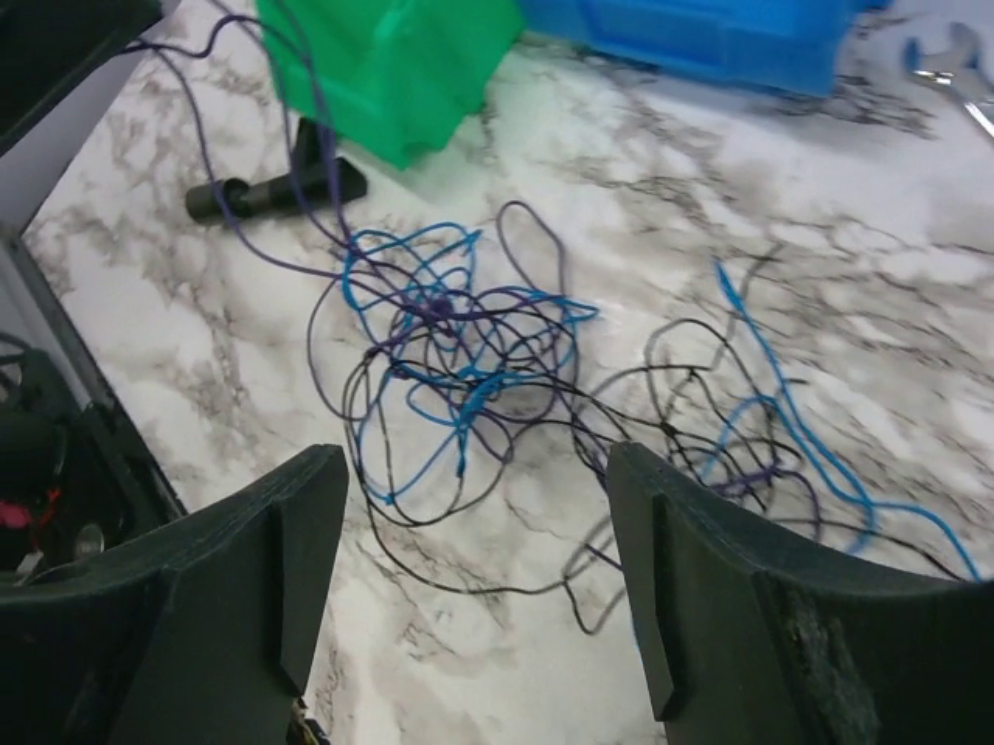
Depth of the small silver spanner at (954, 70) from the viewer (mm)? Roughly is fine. 239 mm
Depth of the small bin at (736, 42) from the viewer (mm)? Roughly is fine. 233 mm
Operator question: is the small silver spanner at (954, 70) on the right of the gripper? yes
